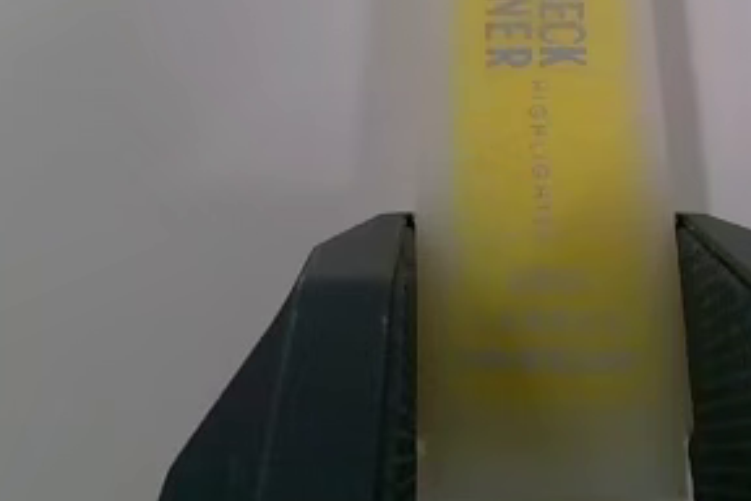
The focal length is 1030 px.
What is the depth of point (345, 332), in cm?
7.1
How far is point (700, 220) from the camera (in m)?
0.089
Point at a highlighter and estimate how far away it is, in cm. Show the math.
Position in the image: (543, 223)
Edges: (424, 63), (653, 60)
Size in pixels = sqrt((653 - 424)^2 + (63 - 60)^2) = 229 px
Physical size: about 2.2 cm
Depth = focal length * physical size / size in pixels = 1030 * 2.2 / 229 = 9.9 cm
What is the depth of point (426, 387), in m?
0.086
